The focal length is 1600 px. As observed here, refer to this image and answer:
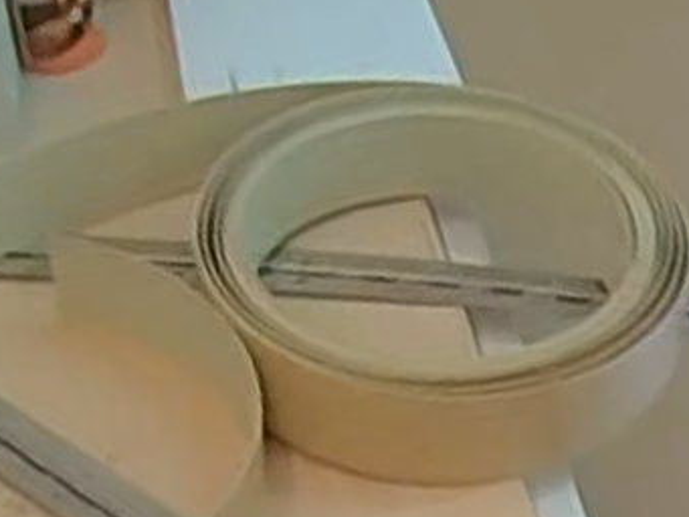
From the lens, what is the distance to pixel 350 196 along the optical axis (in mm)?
779

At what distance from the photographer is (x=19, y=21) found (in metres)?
0.860

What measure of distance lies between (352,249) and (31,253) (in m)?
0.158

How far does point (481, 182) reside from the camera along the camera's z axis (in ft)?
2.506

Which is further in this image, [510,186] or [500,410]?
[510,186]

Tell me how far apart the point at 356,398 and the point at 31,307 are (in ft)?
0.659

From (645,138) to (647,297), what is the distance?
57.7 cm

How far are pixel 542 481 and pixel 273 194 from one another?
0.190 metres

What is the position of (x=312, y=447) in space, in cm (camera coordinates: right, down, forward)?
(-1.3, 7.8, 65.7)

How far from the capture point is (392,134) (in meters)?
0.756

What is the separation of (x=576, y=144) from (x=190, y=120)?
18.6 centimetres

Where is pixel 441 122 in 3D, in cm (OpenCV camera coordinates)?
(4.6, -6.5, 75.8)

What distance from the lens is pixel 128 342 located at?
2.379 feet

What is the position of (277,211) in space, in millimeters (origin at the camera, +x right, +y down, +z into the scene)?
(-31, -22, 750)

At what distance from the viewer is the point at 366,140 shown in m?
0.752

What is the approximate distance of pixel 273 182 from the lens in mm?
740

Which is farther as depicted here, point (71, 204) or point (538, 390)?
point (71, 204)

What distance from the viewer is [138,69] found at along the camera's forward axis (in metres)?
0.884

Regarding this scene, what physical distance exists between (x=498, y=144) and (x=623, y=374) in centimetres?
16.2

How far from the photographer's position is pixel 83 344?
72.7 centimetres
